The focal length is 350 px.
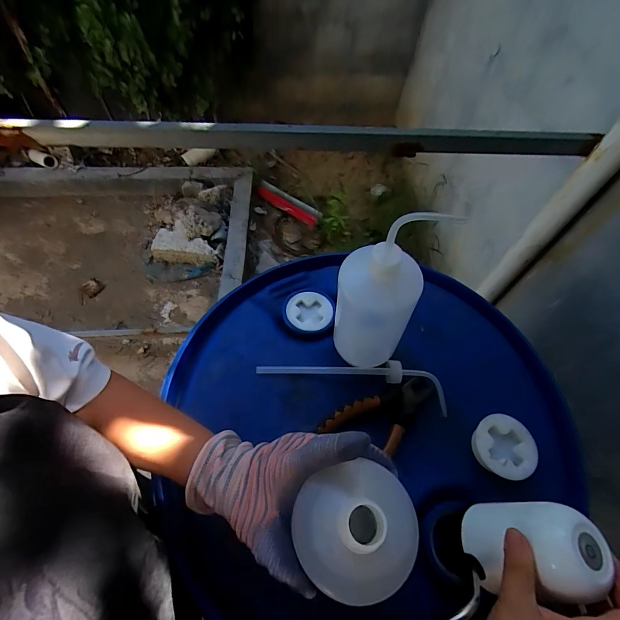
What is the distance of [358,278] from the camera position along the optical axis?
0.381m

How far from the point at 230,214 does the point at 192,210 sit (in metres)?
0.211

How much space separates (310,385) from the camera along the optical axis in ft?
1.559

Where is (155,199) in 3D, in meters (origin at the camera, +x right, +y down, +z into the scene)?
(-0.919, -0.658, 2.077)

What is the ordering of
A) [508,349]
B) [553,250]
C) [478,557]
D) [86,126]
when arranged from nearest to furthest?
[478,557], [508,349], [86,126], [553,250]

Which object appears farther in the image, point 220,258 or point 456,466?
point 220,258

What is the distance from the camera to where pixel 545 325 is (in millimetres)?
1071

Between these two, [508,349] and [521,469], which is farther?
[508,349]

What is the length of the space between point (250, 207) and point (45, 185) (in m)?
1.214

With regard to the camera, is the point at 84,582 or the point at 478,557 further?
the point at 478,557

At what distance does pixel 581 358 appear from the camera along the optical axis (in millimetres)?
925

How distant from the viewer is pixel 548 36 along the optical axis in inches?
43.32

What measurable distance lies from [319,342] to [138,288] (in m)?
1.578

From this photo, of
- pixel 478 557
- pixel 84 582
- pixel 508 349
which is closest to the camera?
pixel 84 582

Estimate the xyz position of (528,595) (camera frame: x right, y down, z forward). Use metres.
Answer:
(0.165, 0.216, 0.264)

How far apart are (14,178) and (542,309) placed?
2767mm

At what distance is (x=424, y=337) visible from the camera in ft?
1.726

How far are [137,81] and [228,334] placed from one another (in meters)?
1.942

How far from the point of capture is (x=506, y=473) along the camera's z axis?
0.411 metres

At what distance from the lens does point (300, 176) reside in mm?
2364

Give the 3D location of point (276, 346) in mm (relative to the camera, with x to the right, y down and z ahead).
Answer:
(-48, 52, 505)

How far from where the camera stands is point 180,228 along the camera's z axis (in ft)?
6.313

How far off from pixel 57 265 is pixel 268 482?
214.9cm
